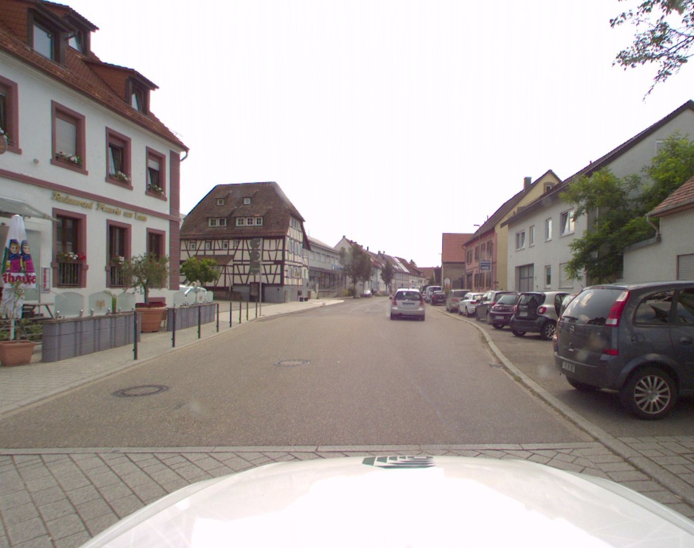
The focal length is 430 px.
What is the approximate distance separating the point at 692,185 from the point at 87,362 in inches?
718

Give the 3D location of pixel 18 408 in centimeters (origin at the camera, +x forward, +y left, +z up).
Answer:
(600, 418, -173)

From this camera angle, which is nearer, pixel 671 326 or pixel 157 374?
pixel 671 326

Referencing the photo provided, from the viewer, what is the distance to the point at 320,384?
709 cm

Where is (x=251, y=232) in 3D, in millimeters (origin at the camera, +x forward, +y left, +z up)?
(44399, 9163, 3962)

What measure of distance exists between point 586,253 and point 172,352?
16.6 metres

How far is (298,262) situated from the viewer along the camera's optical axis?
158 ft

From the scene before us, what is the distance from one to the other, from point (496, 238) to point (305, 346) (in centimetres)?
3251

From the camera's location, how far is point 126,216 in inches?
700

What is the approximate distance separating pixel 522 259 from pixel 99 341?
1096 inches

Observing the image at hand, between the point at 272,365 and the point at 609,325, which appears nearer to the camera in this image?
the point at 609,325

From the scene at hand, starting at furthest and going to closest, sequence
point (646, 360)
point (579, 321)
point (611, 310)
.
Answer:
point (579, 321) > point (611, 310) > point (646, 360)

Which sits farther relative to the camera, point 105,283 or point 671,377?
point 105,283

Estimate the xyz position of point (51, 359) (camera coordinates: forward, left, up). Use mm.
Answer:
(9173, 5750, -1682)

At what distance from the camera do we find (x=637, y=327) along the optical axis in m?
4.71

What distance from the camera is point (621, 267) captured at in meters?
17.3

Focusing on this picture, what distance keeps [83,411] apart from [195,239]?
42.8 m

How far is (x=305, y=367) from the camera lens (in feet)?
28.3

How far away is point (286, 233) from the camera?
1689 inches

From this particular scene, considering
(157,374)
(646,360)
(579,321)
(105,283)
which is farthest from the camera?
(105,283)

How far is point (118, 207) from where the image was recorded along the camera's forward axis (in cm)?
1744

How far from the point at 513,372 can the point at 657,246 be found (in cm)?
1114

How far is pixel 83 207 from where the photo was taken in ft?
52.2
